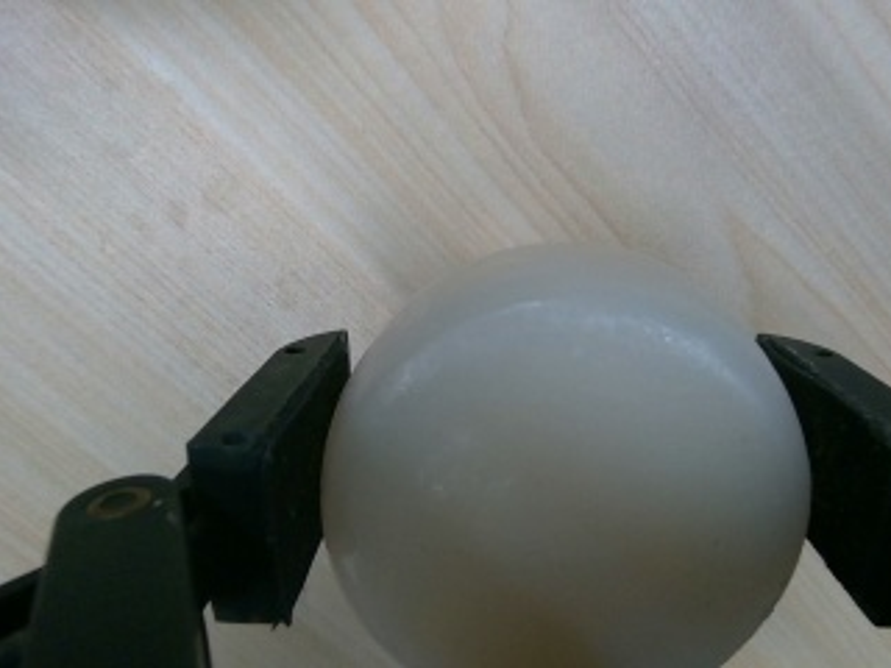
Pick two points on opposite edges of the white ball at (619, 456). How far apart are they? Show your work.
Real size ≈ 6.0 cm
Endpoints: (327, 456), (806, 456)
Size in the image = 806 - 327 = 479 px
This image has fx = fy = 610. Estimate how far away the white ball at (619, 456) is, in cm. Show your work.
Depth = focal length * real size / size in the image = 610 * 6.0 / 479 = 7.6 cm
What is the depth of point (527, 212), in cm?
13.8
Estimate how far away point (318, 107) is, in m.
0.131
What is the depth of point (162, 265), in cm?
13.9
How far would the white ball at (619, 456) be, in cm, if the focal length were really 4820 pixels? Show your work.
Depth = focal length * real size / size in the image = 4820 * 6.0 / 479 = 60.4 cm
